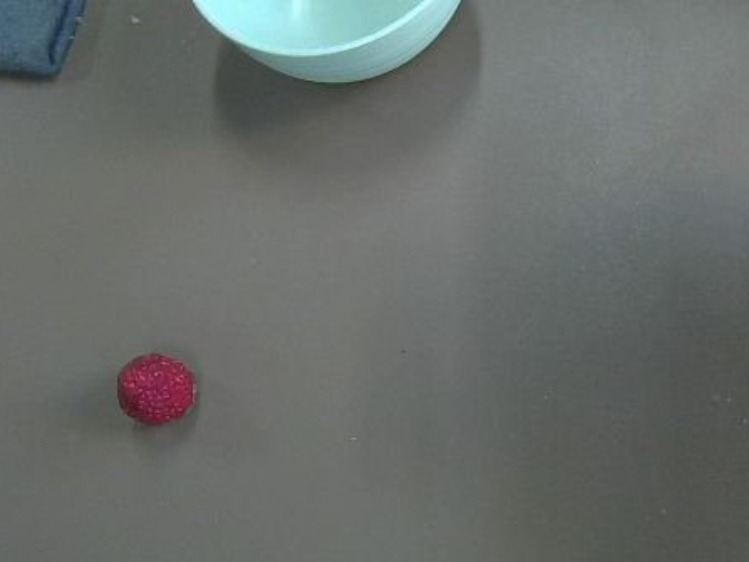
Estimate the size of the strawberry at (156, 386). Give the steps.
True size ≈ 3.1 cm
Opposite edges: (156, 354), (156, 425)
Size in the image = 425 − 354 = 71 px
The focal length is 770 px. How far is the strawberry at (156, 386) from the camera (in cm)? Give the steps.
Distance = focal length × true size / size in the image = 770 × 3.1 / 71 = 33.6 cm
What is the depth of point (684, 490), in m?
0.312
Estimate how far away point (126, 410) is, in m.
0.335
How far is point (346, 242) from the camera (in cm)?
36.1
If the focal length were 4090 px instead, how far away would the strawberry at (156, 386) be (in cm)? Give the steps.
Distance = focal length × true size / size in the image = 4090 × 3.1 / 71 = 178.6 cm
